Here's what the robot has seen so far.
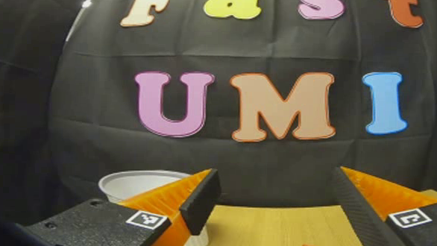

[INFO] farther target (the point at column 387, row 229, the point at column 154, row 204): The point at column 154, row 204.
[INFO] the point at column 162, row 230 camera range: 8.7 cm.
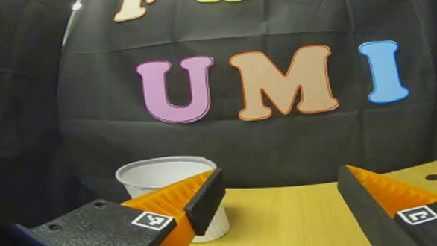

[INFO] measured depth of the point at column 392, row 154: 53.1 cm.
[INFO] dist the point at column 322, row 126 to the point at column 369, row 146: 15.0 cm.
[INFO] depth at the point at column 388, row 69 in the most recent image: 49.1 cm.
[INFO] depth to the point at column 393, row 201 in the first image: 8.5 cm.
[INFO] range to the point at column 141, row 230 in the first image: 8.1 cm.
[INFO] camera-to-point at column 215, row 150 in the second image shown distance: 63.6 cm.
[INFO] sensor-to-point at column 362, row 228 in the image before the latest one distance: 8.6 cm.
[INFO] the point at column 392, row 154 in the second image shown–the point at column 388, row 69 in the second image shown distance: 27.4 cm.
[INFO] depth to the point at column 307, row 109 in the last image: 55.8 cm.
